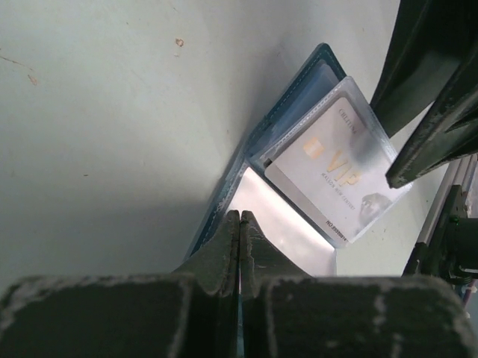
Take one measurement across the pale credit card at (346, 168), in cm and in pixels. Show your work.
True span ≈ 5.5 cm
Opposite edges: (303, 211), (376, 140)
Span in the image = √((376 − 303)² + (211 − 140)²) = 102 px
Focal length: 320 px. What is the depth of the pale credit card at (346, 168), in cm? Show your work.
Depth = focal length × true span ÷ span in the image = 320 × 5.5 ÷ 102 = 17.3 cm
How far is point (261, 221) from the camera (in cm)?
16.8
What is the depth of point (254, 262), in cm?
8.5
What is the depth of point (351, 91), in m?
0.153
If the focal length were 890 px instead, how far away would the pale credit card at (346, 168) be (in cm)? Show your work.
Depth = focal length × true span ÷ span in the image = 890 × 5.5 ÷ 102 = 48.0 cm
